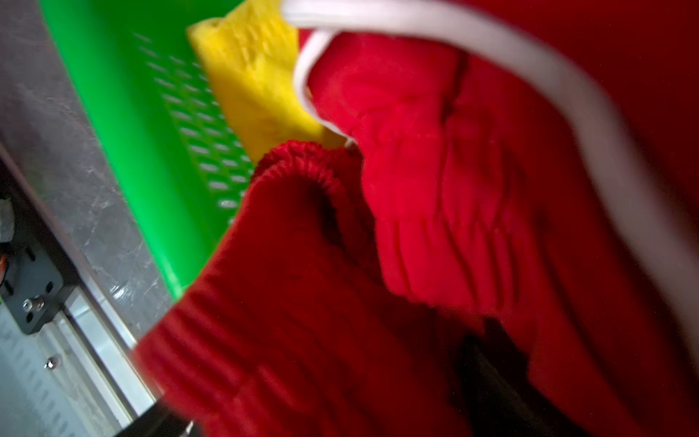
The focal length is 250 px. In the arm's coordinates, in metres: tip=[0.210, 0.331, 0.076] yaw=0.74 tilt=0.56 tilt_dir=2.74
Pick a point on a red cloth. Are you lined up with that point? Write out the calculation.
Red cloth: at (479, 185)
Going straight down, the gripper lands at: (368, 301)
Offset right in the picture ≈ 0.042 m
Offset up in the picture ≈ 0.055 m
Picture right, in the arm's axes = (cos(yaw), sin(yaw)) = (cos(0.74), sin(0.74)) = (0.738, 0.674)
Picture up, in the arm's axes = (-sin(yaw), cos(yaw)) = (-0.674, 0.738)
Move = offset right * picture right + offset up * picture up = 0.042 * (0.738, 0.674) + 0.055 * (-0.674, 0.738) = (-0.006, 0.069) m
Target = tip + move = (0.210, 0.331) + (-0.006, 0.069) = (0.204, 0.400) m
Distance to move = sqrt((-0.006)^2 + 0.069^2) = 0.069 m
Lined up (within 0.02 m)? 0.069 >= 0.02, so no
